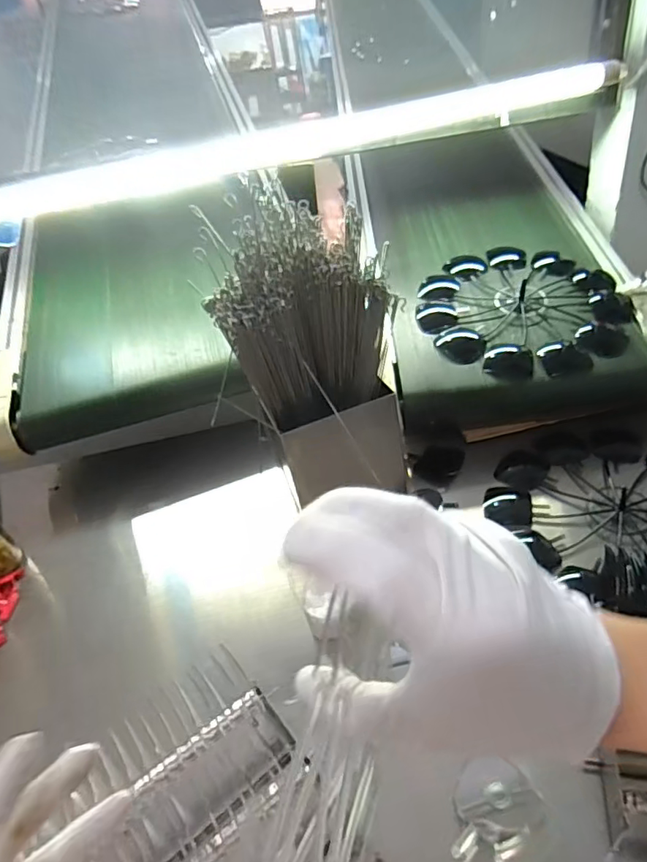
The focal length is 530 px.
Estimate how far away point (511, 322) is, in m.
0.892
